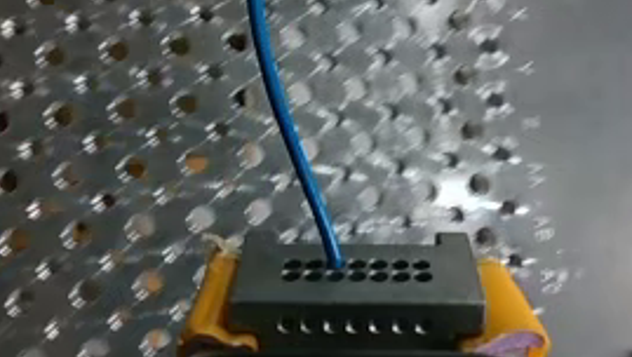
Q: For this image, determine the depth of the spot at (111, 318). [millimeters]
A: Around 240 millimeters.
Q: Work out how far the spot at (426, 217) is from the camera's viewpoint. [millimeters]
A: Around 253 millimeters.
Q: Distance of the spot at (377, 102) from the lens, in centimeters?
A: Around 25.1 centimeters.
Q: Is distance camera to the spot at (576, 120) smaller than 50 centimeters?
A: Yep.
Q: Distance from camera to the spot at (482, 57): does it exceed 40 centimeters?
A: Nope.
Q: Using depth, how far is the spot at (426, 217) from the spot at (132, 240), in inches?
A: Around 4.0 inches.
